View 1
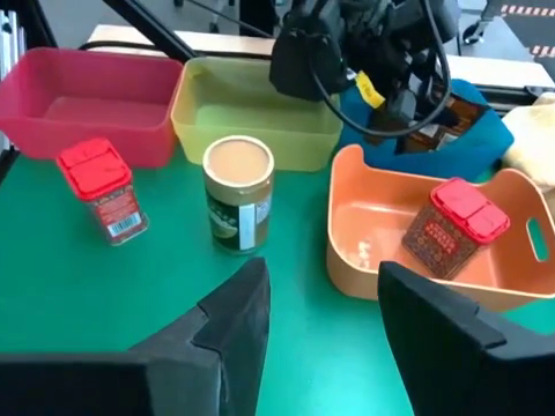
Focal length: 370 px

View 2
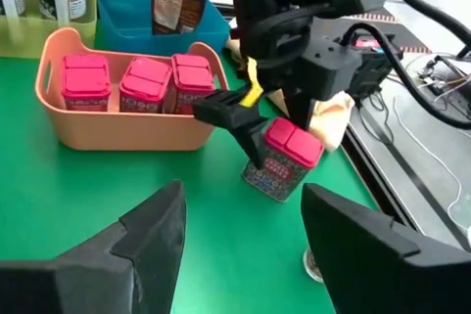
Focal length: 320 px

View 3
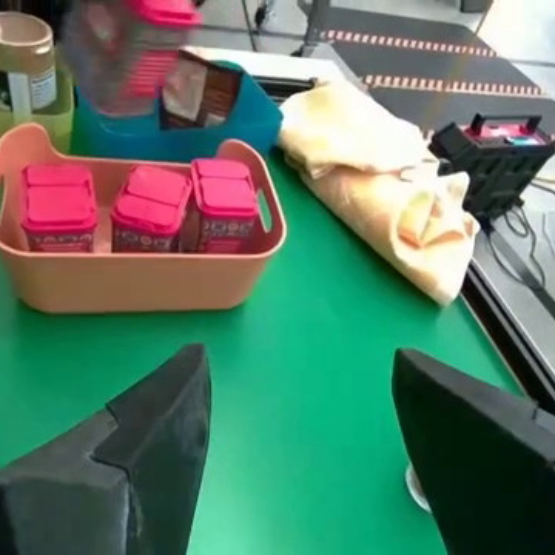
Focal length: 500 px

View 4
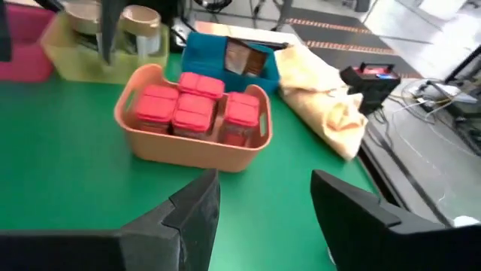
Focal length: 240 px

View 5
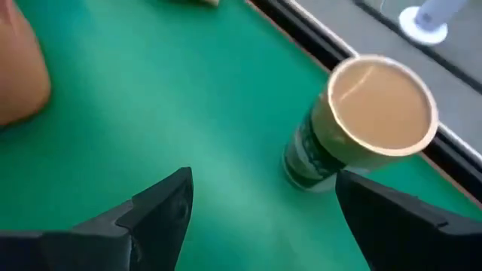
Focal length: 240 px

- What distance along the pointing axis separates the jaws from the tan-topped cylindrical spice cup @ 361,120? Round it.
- 1 inch
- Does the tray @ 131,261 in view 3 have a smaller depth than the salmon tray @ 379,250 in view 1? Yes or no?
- Yes
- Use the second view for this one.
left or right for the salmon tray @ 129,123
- Left
